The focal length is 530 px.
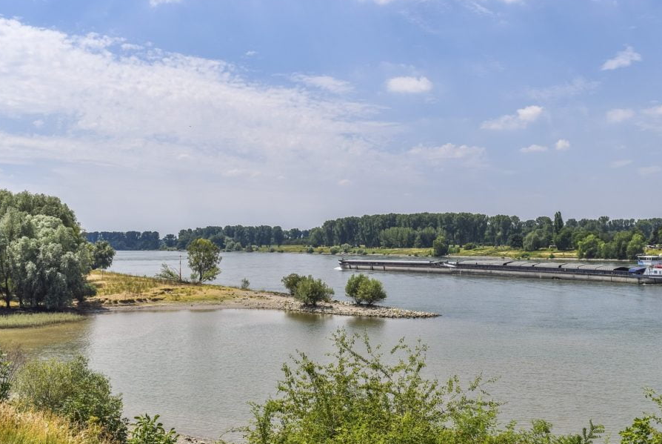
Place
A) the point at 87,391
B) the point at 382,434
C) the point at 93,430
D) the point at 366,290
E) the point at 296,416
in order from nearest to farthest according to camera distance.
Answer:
the point at 382,434 < the point at 296,416 < the point at 93,430 < the point at 87,391 < the point at 366,290

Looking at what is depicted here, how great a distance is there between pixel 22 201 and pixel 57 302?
26142 millimetres

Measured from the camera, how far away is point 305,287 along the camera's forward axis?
2562 inches

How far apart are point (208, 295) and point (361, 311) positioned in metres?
24.0

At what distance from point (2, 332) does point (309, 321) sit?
27833mm

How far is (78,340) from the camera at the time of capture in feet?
142

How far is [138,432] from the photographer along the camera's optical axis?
49.2 feet

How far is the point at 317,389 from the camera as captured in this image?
46.0 ft

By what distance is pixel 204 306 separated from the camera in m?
65.9

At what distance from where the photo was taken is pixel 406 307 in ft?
211

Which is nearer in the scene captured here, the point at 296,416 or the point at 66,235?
the point at 296,416

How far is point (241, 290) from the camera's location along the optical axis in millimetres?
78367

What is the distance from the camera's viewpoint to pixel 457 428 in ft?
46.1

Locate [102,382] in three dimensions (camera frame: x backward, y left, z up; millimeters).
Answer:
(-21983, 9486, -6697)

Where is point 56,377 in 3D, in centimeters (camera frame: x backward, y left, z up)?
(-2067, 1069, -608)

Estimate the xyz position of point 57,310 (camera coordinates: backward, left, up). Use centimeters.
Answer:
(-5779, 2973, -963)

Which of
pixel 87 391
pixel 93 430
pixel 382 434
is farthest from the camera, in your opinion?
pixel 87 391

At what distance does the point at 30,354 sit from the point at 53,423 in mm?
26328

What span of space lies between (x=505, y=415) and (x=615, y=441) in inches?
187

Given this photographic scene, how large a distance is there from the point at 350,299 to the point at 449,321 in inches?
838

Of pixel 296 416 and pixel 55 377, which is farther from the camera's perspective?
pixel 55 377

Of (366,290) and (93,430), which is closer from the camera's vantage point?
(93,430)

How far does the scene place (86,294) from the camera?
6488 centimetres
